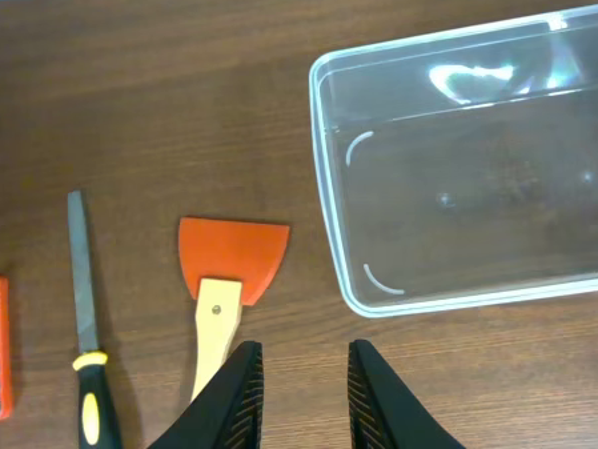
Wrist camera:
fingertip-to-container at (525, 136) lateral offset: Right by 19cm
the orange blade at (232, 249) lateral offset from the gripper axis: Left by 7cm
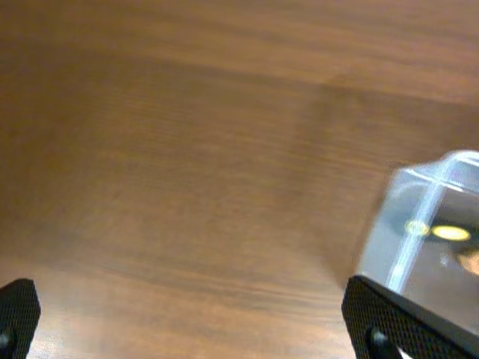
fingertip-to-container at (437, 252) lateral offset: Right by 28cm
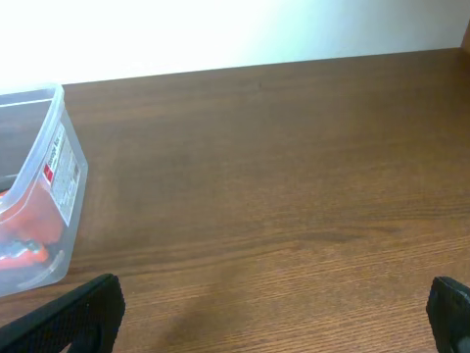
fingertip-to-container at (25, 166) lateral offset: Left by 17cm
